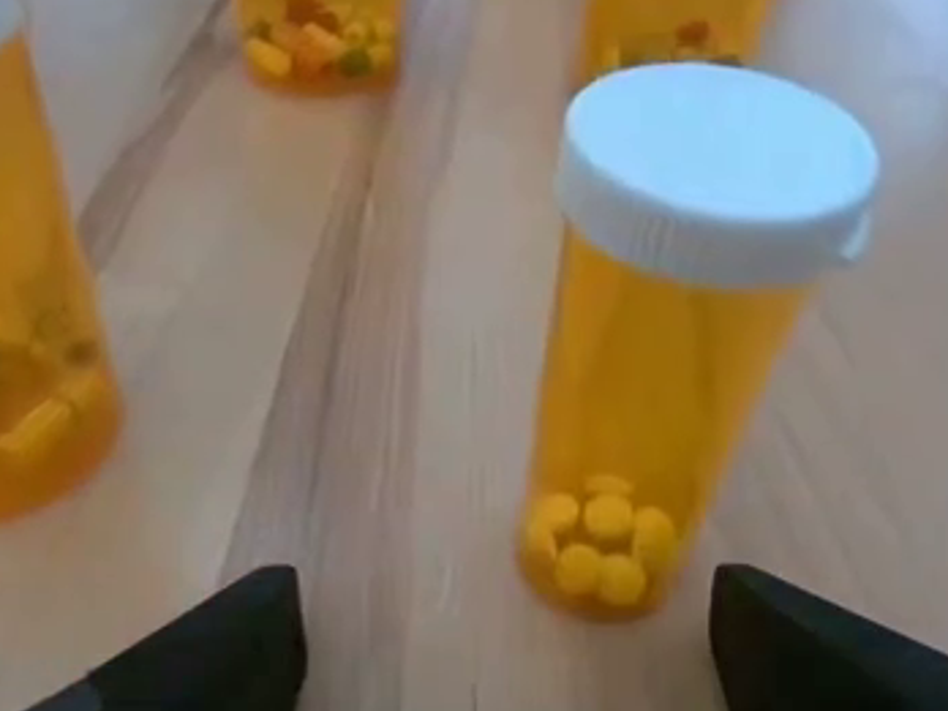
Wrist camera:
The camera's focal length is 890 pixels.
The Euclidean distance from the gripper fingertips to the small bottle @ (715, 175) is 6 centimetres.
